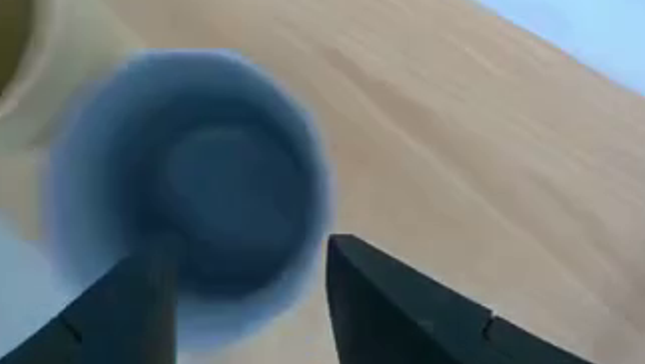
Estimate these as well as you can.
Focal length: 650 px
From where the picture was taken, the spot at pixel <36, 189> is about 28.0 centimetres away.
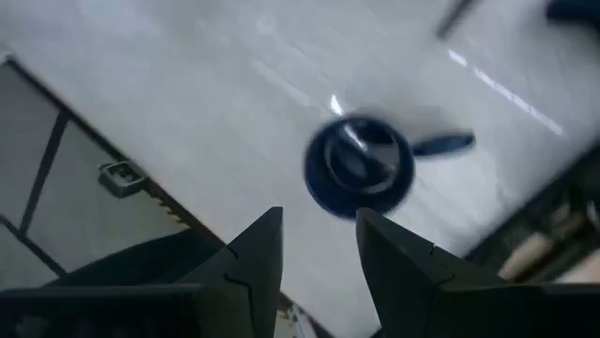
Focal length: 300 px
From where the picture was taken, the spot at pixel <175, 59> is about 40.3 centimetres away.
